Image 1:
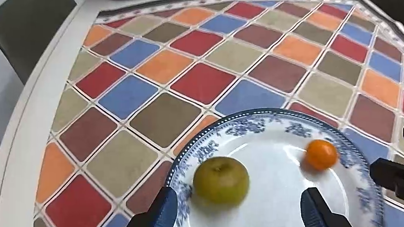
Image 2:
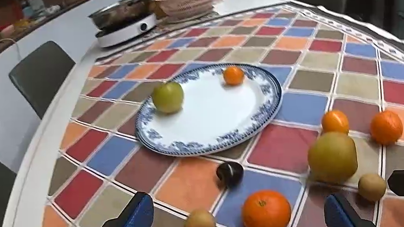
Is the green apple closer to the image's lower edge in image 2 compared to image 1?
no
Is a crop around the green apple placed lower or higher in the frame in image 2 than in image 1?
higher
